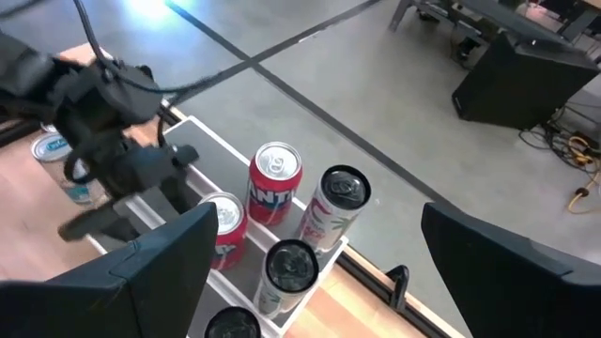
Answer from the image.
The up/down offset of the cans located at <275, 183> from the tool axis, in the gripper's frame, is 8.5cm down.
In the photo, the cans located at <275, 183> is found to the left of the gripper.
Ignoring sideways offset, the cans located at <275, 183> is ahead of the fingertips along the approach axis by 22.7cm.
